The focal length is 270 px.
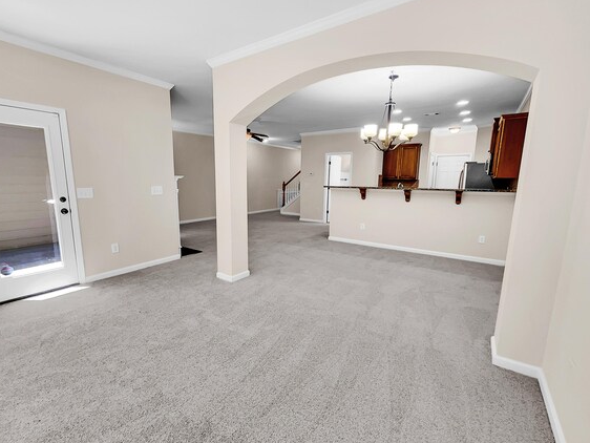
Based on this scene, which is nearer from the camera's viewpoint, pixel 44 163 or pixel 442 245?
pixel 44 163

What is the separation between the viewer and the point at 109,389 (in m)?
1.58

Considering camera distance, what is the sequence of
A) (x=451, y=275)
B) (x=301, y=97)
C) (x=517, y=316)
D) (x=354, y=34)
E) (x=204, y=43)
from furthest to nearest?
(x=301, y=97), (x=451, y=275), (x=204, y=43), (x=354, y=34), (x=517, y=316)

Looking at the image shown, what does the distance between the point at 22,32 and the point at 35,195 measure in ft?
5.26

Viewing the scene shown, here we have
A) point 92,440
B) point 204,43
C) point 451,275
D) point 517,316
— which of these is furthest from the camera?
point 451,275

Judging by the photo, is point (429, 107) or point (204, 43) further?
point (429, 107)

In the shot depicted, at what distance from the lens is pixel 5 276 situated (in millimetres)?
2627

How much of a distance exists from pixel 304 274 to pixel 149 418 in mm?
2533

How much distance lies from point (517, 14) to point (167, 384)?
3.15 meters

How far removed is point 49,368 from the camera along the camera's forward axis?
5.68 ft

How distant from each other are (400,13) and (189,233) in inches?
227

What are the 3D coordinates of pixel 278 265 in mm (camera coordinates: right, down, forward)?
(-269, 667, 4110)

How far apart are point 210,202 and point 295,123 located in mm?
3734

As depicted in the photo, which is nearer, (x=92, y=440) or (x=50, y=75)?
(x=92, y=440)

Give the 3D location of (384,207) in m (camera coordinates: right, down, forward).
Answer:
(1.72, -0.28, 5.38)

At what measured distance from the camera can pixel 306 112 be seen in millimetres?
5755

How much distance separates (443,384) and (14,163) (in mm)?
4342

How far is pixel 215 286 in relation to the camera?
127 inches

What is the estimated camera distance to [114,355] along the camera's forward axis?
1.90m

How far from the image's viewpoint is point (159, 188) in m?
3.97

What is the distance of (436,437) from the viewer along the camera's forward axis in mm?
1397

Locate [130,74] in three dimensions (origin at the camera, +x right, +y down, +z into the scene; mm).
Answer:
(-2179, -1946, 3446)

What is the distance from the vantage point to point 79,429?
1.31 metres
